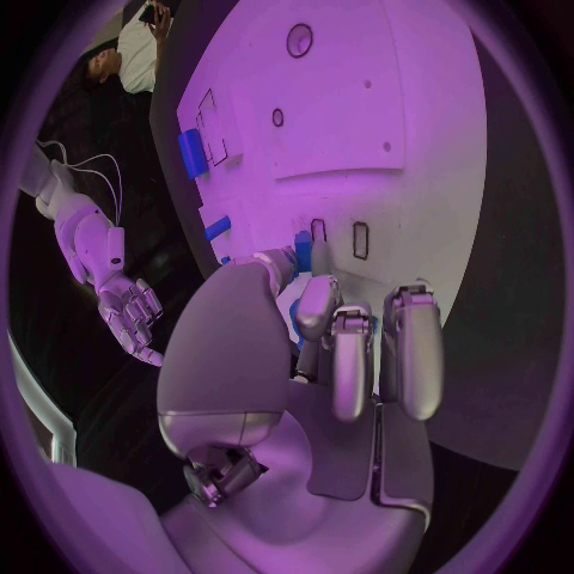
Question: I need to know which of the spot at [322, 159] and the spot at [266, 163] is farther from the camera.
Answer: The spot at [266, 163].

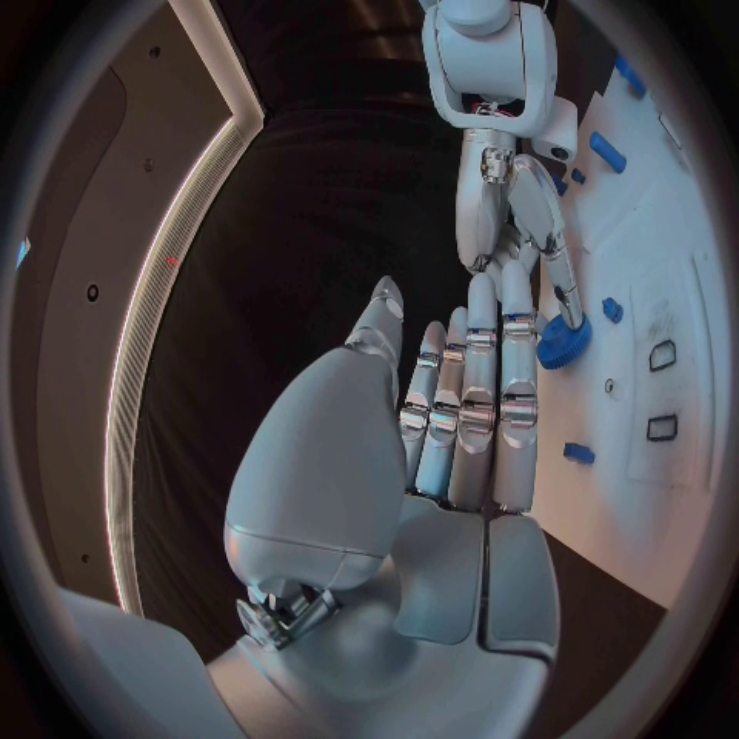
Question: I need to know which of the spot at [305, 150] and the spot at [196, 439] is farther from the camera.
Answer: The spot at [305, 150].

